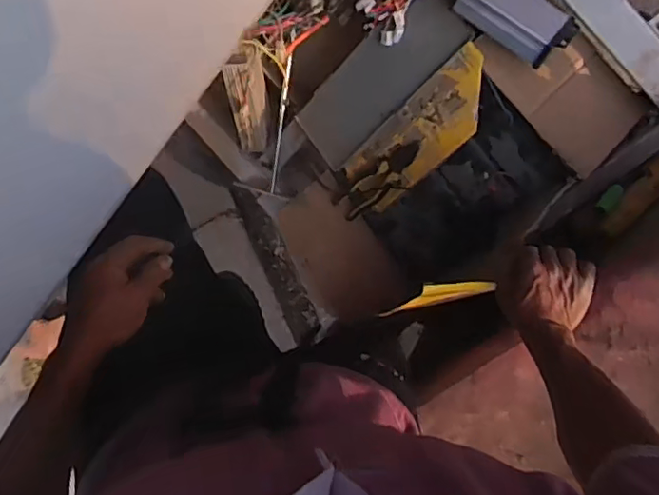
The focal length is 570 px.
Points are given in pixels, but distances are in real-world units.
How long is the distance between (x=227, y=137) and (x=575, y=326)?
68.4 centimetres

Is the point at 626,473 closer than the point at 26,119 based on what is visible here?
No

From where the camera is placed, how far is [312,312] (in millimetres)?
1553

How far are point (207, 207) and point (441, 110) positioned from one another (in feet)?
2.32

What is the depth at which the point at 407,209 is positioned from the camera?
1.01 metres

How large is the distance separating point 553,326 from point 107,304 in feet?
1.71

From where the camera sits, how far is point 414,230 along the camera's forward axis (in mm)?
1019

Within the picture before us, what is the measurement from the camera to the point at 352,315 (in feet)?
3.49

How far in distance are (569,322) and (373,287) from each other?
400mm

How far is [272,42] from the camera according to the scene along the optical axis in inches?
36.47

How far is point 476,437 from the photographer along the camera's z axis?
86.6cm

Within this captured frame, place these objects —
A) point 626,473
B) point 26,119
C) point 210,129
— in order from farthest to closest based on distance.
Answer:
point 210,129, point 626,473, point 26,119

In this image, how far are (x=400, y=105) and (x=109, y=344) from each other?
57.4cm

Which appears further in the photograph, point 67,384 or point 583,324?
point 583,324

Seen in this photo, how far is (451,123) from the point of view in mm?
892

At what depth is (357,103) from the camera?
0.93 m

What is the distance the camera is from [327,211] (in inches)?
40.86

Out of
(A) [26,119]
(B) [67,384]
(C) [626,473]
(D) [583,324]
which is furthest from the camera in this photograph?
(D) [583,324]

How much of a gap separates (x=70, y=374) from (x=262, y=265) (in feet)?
3.48

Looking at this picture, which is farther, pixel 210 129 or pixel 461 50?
pixel 210 129

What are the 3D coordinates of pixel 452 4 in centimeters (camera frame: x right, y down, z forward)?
(17.4, -34.5, 81.0)

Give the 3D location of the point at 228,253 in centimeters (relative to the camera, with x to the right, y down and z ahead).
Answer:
(-27.1, 1.7, 153.4)

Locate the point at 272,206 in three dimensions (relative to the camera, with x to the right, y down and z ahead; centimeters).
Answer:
(-10.8, -7.8, 108.1)
